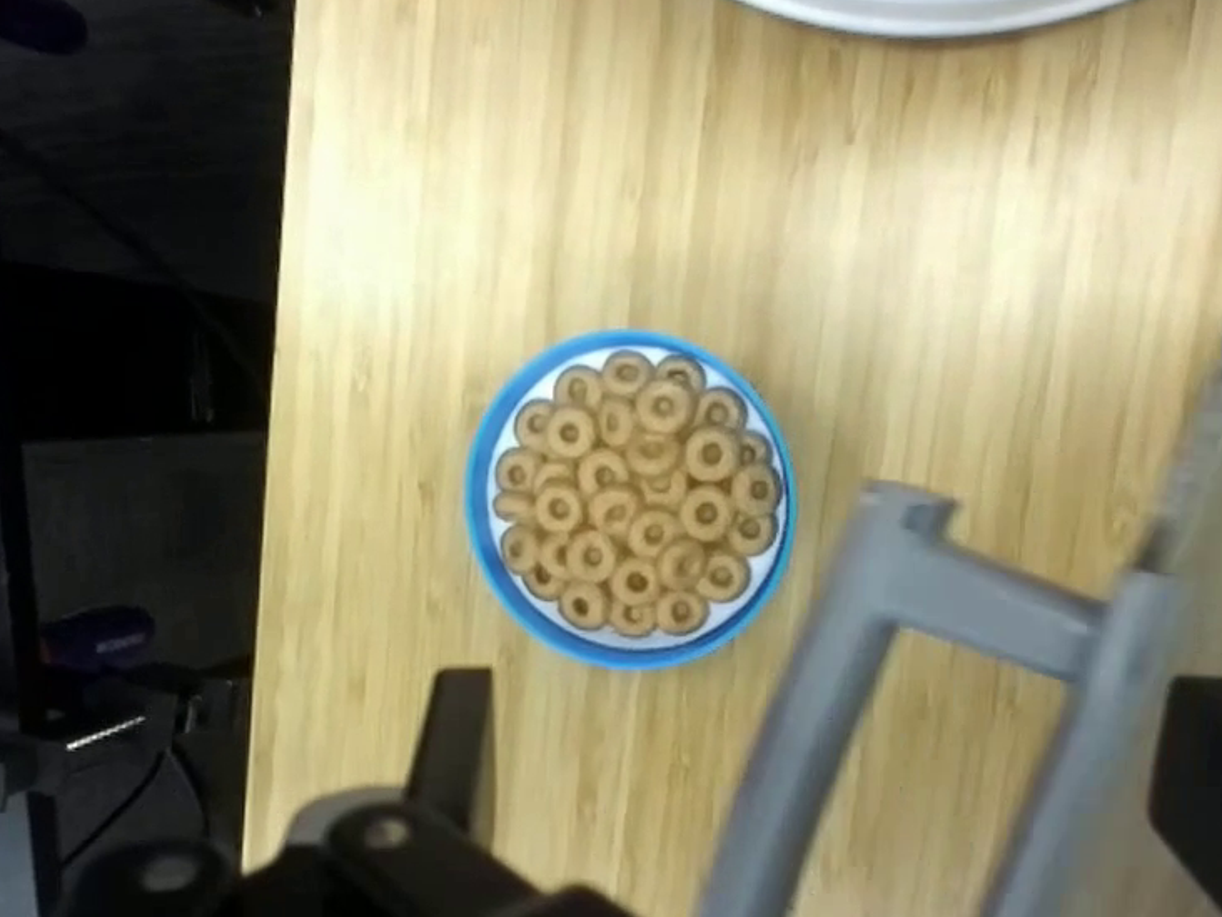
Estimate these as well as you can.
Quick check: width of the blue cereal bowl? Roughly is fine. Reply in plain English.
Approximately 4 inches.
How far off is the blue cereal bowl from whoever took this picture? Roughly is fine. Reply in plain English.
About 14 inches.
Estimate the camera's range to the table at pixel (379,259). Roughly is fine. Reply in plain English.
16 inches, roughly.
